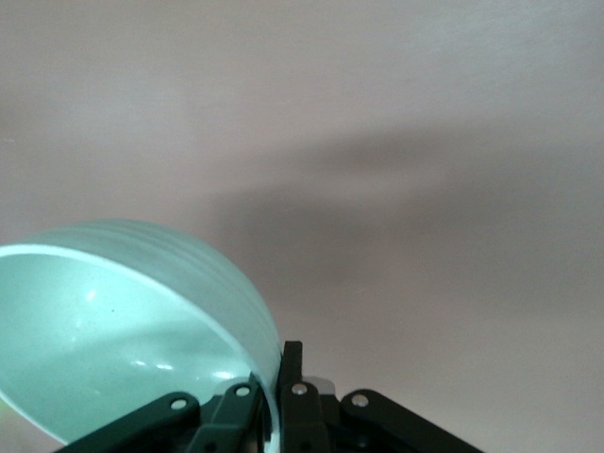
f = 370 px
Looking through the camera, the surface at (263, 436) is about 12.2 cm away.
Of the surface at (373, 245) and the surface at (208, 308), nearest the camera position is the surface at (208, 308).
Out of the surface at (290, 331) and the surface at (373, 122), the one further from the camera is the surface at (290, 331).
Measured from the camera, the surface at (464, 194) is 28.5 cm away.
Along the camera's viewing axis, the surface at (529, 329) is 30.3 cm out.
